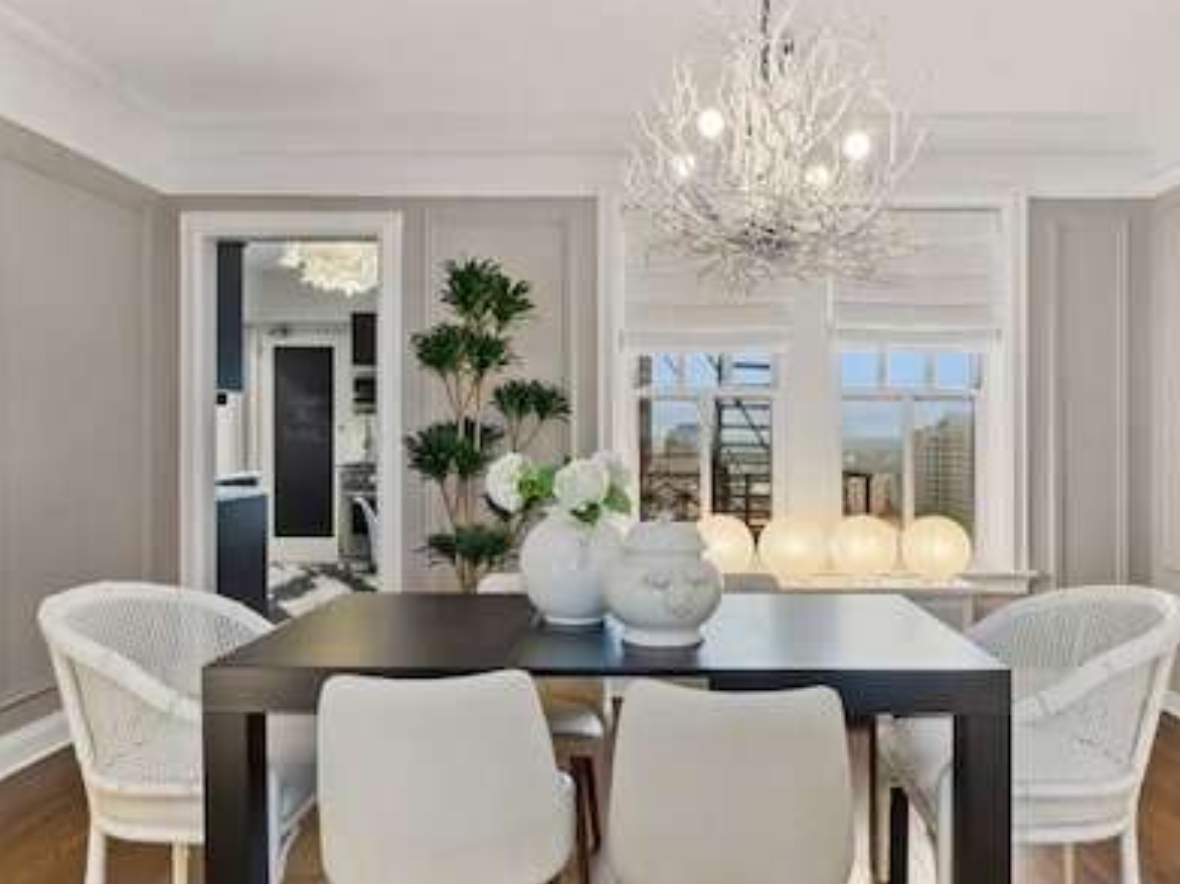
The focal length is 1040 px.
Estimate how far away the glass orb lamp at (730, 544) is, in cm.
482.0
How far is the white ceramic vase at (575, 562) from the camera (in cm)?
235.7
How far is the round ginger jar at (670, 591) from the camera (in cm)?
215.0
